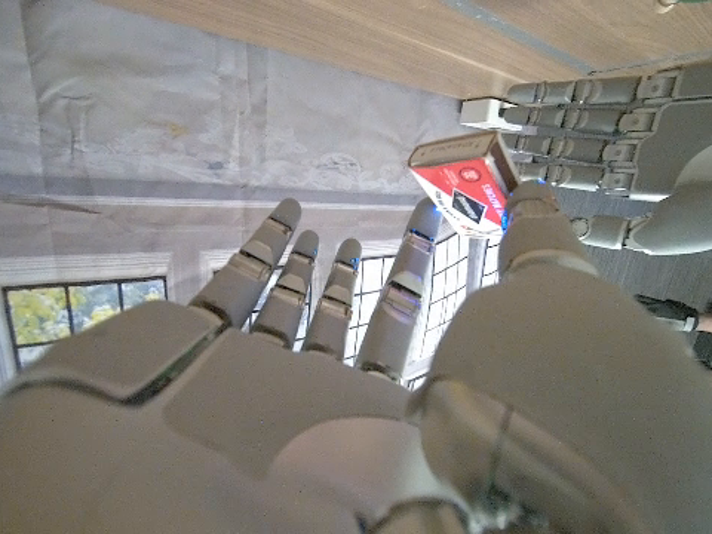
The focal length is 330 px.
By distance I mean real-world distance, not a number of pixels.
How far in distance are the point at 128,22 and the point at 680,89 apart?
53.3cm

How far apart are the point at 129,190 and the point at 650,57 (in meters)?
0.679

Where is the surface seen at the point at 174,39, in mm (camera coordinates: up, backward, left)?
(264, -413, 229)

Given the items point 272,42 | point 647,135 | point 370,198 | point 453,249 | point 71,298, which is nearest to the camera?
point 647,135

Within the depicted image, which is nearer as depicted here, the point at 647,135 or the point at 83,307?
the point at 647,135

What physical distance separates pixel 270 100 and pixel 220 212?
173 millimetres

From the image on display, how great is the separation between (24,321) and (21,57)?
0.881 ft

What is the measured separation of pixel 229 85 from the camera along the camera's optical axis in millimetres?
458

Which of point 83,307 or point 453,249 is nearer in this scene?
point 83,307

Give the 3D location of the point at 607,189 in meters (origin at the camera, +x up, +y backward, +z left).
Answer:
(0.059, -0.284, -0.206)

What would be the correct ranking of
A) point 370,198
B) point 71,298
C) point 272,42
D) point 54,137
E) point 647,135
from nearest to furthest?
1. point 647,135
2. point 54,137
3. point 71,298
4. point 272,42
5. point 370,198

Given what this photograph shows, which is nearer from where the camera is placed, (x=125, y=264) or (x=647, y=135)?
(x=647, y=135)

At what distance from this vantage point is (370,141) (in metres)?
0.622

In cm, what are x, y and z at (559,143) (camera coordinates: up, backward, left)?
(10.1, -30.5, -18.0)

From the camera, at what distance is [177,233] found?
44.7 cm

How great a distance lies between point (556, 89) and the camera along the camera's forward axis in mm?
296

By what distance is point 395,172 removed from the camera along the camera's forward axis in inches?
26.69

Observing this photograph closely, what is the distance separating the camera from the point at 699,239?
0.233 meters

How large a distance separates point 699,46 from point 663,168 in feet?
0.934

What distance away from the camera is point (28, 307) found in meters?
0.372

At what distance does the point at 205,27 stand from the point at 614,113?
1.469ft

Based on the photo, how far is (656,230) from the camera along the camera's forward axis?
24.4 cm

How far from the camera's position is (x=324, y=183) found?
0.570 meters
